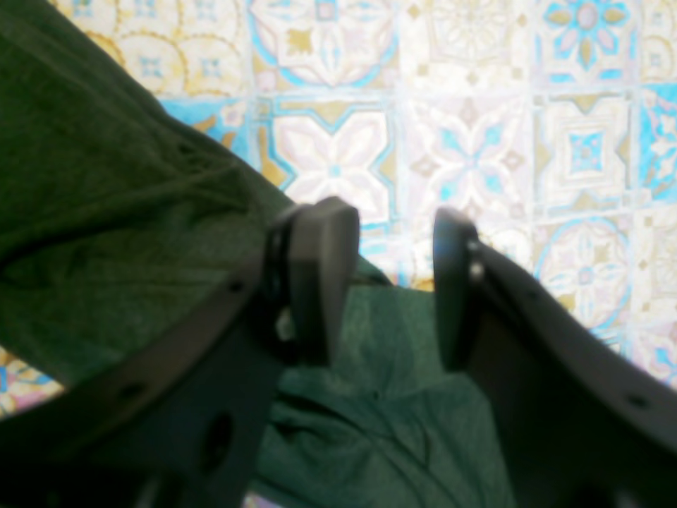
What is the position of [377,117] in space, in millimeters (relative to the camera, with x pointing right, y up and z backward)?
(24, 81, -229)

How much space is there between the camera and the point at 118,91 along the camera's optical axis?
0.204 meters

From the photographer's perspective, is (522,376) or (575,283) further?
(575,283)

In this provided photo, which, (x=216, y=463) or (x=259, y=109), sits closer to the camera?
(x=216, y=463)

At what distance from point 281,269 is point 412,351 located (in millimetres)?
170

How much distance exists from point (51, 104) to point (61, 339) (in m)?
0.111

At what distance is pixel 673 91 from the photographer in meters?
0.262

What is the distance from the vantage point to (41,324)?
0.201 metres

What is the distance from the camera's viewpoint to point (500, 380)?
7.8cm

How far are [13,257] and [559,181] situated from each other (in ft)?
1.035

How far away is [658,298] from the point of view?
10.89 inches

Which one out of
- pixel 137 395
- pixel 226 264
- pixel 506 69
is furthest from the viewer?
pixel 506 69

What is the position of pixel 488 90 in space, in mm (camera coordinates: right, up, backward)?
(96, 105, -239)

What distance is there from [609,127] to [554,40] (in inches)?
2.86

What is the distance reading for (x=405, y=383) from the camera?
0.236 meters

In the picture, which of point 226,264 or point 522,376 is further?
point 226,264

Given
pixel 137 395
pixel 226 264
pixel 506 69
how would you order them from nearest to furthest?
pixel 137 395 → pixel 226 264 → pixel 506 69

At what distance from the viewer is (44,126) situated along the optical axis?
19.6 centimetres

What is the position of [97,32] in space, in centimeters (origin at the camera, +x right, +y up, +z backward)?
(-11.9, 11.0, -20.5)

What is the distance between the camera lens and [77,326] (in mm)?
198

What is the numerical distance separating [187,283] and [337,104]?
0.417 ft

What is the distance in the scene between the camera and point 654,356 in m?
0.281

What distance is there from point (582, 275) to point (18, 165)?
33.7 centimetres
